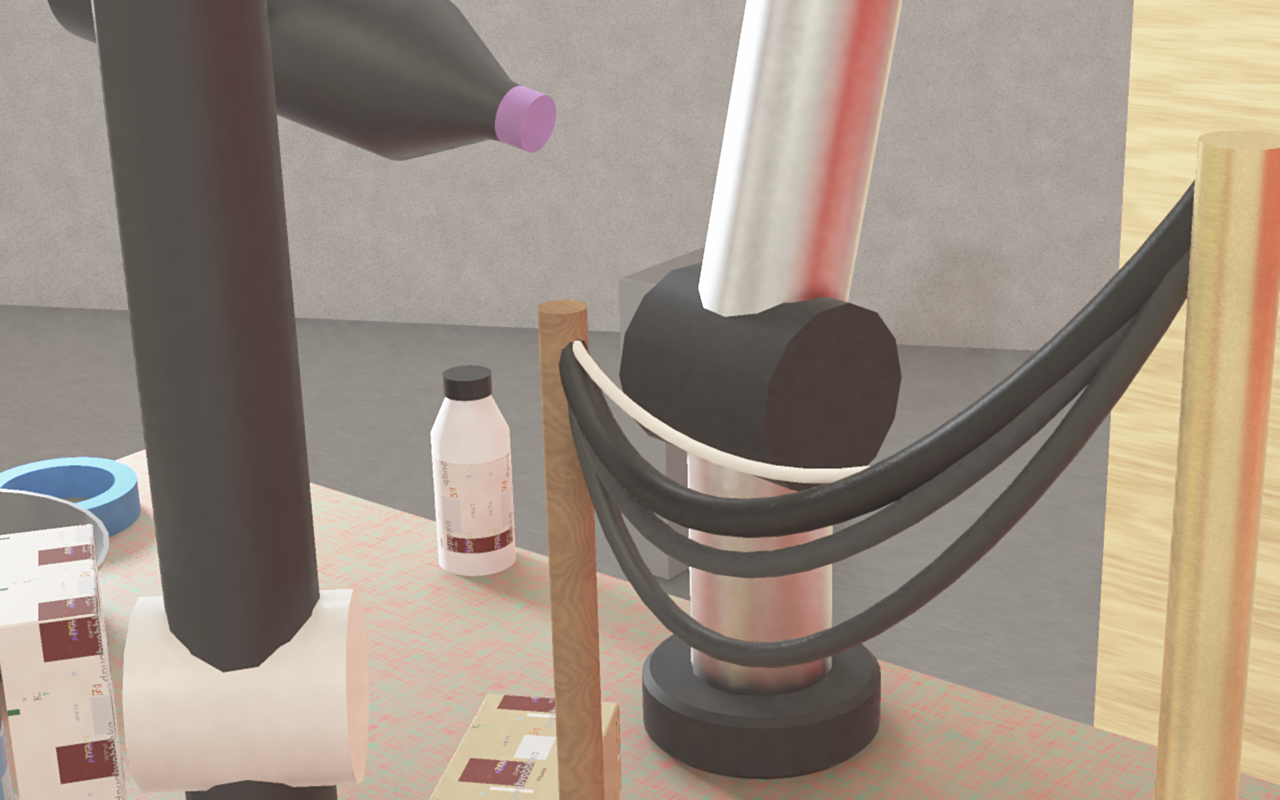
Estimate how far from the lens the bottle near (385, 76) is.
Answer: The camera is 102.0 cm from the bottle near (385, 76).
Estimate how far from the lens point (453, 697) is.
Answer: The camera is 111.5 cm from point (453, 697).
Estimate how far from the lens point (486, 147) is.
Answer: The camera is 464.9 cm from point (486, 147).
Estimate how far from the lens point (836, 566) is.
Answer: The camera is 346.1 cm from point (836, 566).
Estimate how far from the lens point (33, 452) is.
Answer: The camera is 407.8 cm from point (33, 452).
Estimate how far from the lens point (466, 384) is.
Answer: The camera is 123.3 cm from point (466, 384).
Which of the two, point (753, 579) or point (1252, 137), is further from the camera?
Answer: Looks like point (753, 579).
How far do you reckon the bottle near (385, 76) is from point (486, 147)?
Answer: Estimated: 366.0 cm.
